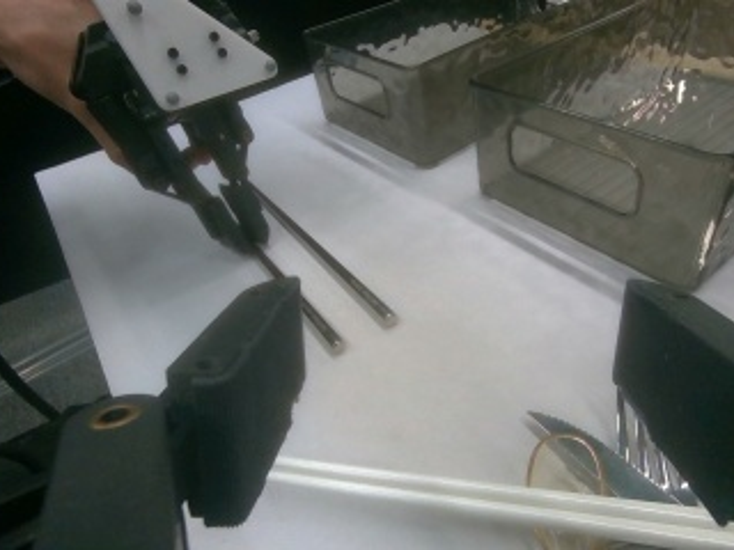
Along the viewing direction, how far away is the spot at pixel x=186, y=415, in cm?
Estimated at 7.0 cm.
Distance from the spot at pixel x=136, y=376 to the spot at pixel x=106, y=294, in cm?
They're about 8.4 cm apart.
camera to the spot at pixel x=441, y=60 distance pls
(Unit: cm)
Around 32.7 cm.
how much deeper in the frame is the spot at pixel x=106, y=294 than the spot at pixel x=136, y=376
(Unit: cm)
Close to 5.9 cm.
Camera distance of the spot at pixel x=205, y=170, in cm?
About 43.5 cm.
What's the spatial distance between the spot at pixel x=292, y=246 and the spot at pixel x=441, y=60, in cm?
Straight line: 15.8 cm.
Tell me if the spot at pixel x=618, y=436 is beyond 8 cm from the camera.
yes
